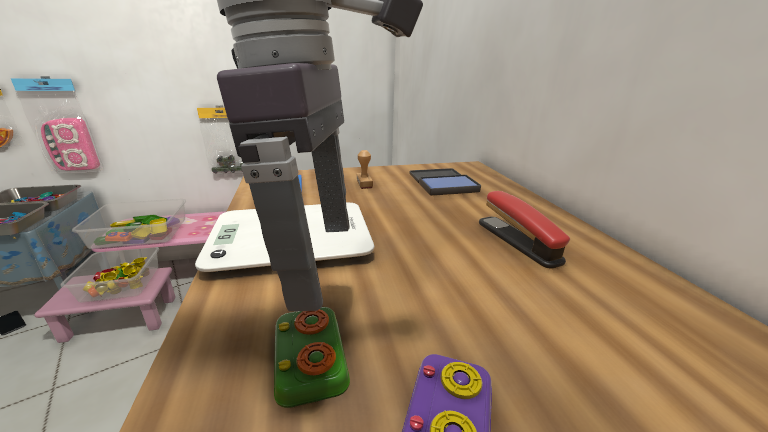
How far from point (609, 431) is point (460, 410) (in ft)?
0.364

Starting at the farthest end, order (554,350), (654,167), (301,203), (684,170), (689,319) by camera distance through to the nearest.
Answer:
(654,167) → (684,170) → (689,319) → (554,350) → (301,203)

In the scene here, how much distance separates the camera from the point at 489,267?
430 mm

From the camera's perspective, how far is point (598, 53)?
1.694 feet

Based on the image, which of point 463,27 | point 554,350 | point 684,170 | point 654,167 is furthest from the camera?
point 463,27

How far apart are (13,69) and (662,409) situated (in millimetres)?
2140

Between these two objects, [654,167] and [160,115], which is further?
[160,115]

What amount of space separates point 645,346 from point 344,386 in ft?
0.930

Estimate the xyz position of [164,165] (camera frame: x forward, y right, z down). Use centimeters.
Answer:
(159.8, -105.8, -24.3)

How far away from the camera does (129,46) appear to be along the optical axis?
1380 mm

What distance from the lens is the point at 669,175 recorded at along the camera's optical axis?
16.87 inches

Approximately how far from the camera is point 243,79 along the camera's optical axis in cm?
18.0

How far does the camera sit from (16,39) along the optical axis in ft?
4.243

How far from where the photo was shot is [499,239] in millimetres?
499

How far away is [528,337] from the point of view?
32.1cm

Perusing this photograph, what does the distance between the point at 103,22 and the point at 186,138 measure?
0.511 m

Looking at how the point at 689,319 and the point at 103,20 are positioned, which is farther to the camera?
the point at 103,20

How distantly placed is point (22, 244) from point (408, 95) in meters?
1.583

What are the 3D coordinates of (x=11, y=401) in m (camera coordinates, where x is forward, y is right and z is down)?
(1.054, -1.184, 0.590)

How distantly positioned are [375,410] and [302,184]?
0.527 metres

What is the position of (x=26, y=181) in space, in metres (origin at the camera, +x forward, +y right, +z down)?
(1.499, -1.616, -0.156)

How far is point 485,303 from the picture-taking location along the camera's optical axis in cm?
36.6

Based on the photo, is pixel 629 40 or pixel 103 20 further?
pixel 103 20
